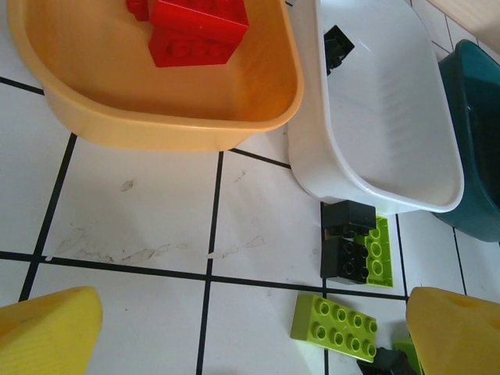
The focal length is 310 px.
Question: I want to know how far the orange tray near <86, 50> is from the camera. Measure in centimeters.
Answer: 21.0 centimeters

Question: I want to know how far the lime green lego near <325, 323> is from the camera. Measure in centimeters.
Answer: 21.6 centimeters

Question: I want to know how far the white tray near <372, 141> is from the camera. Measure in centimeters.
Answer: 33.2 centimeters

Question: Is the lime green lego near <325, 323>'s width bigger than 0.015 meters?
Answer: Yes

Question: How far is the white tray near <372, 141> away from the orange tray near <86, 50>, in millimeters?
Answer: 277 millimeters

